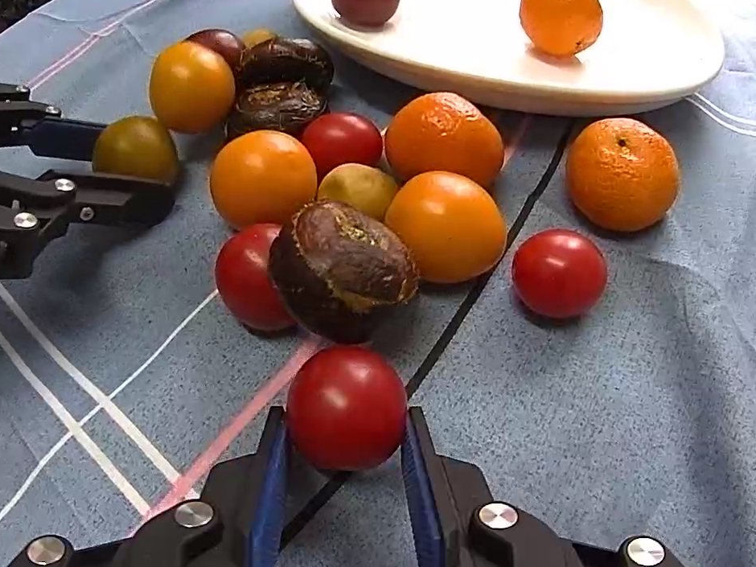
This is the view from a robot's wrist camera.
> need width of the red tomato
I'd estimate 28 mm.
